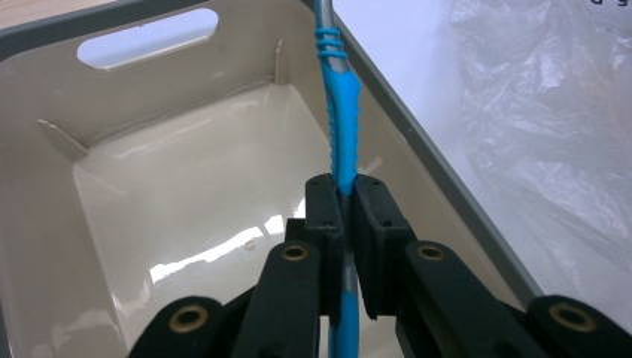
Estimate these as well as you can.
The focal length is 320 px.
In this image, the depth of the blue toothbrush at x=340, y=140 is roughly 8.6 centimeters.
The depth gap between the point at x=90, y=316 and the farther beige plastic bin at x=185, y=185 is 5.3 centimeters.
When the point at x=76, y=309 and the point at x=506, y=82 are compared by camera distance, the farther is the point at x=506, y=82.
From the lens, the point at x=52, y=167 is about 20.2 centimeters away.
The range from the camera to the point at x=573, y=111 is 28.6 centimeters.
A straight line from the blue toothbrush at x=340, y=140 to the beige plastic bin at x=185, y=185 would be 17.0 centimeters long.
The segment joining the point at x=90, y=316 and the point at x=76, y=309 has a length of 1.0 centimeters.
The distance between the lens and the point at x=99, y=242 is 20.6 centimeters.
